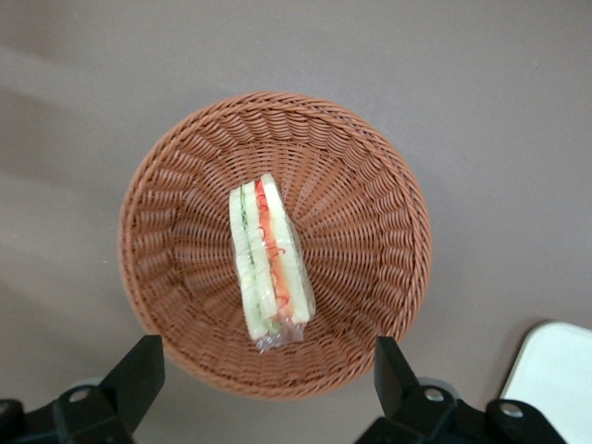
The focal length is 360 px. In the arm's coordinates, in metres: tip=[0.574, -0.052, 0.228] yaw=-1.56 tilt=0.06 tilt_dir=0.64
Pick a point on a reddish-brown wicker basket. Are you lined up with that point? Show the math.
Reddish-brown wicker basket: pixel (350, 191)
Where the gripper would land: (287, 276)
Gap right in the picture ≈ 0.060 m
Gap up in the picture ≈ 0.061 m
Picture right, in the arm's axes = (cos(yaw), sin(yaw)) = (cos(-1.56), sin(-1.56)) = (0.011, -1.000)
Picture up, in the arm's axes = (-sin(yaw), cos(yaw)) = (1.000, 0.011)
Move = gap right * picture right + gap up * picture up = 0.060 * (0.011, -1.000) + 0.061 * (1.000, 0.011) = (0.062, -0.059) m
Goal = tip + move = (0.574, -0.052) + (0.062, -0.059) = (0.636, -0.111) m
Distance to move = sqrt(0.062^2 + (-0.059)^2) = 0.086 m
Lined up (within 0.02 m)? 0.086 >= 0.02, so no
